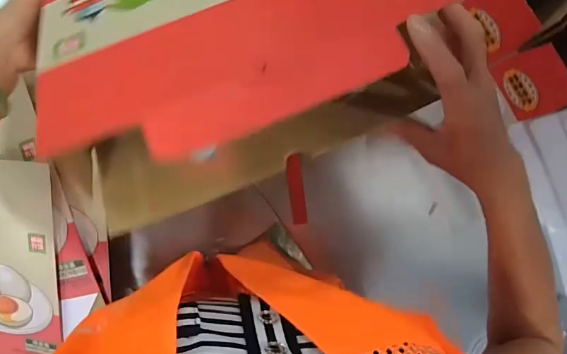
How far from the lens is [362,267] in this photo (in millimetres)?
641

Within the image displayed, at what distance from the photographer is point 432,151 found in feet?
1.10

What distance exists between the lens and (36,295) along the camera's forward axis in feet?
1.55

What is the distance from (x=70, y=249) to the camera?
47.7cm

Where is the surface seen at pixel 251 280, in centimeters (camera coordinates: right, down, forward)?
(-2.1, 7.8, 31.7)

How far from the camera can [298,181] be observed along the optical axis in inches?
24.33

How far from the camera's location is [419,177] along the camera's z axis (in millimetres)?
649

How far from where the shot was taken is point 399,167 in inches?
25.39

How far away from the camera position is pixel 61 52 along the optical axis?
26.8 centimetres

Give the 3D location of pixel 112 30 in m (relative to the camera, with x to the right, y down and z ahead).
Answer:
(-0.118, -0.103, 0.273)

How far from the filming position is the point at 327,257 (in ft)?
2.09
